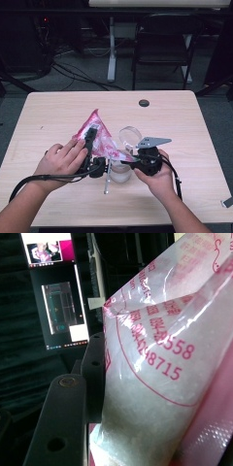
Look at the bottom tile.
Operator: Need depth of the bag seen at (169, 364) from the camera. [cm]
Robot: Approx. 6.5 centimetres
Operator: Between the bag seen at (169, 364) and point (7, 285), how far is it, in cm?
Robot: Approx. 251.6 centimetres
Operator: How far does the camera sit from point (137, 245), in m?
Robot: Approx. 1.329 metres
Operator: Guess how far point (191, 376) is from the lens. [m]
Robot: Approx. 0.063 metres
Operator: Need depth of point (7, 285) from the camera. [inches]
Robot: Approx. 86.7 inches
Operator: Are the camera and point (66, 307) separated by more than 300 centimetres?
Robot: No
